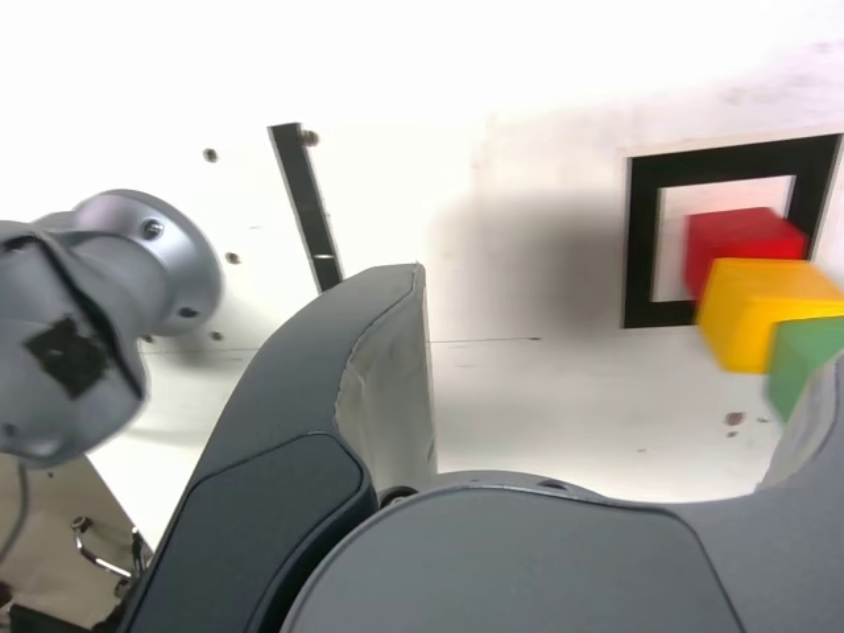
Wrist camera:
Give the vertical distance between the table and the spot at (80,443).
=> Its height is 12.0 cm.
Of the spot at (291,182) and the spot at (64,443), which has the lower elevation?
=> It's the spot at (291,182).
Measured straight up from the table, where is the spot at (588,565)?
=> Its height is 24.9 cm.
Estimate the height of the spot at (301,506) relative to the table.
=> Its height is 24.2 cm.
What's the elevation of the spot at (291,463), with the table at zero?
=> Its height is 23.5 cm.
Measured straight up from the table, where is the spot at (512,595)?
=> Its height is 25.2 cm.
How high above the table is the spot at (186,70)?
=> It's 0.0 cm up.
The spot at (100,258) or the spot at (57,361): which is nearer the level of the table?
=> It's the spot at (100,258).
